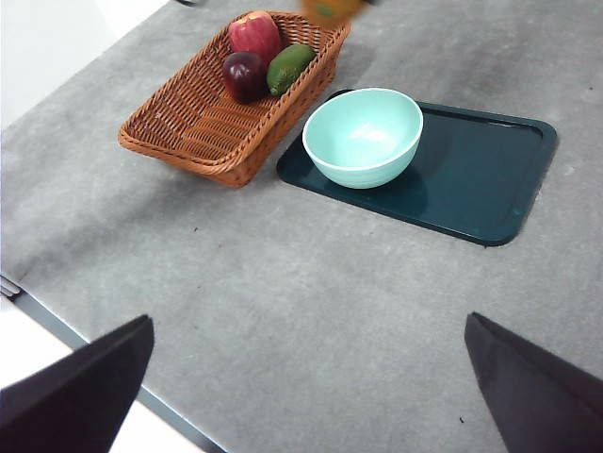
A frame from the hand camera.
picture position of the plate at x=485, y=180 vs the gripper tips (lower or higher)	Higher
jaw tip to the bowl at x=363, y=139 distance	38cm
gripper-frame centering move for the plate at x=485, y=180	Right by 17cm, down by 4cm
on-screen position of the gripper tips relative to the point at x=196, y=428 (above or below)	Above
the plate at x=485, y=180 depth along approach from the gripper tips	30cm
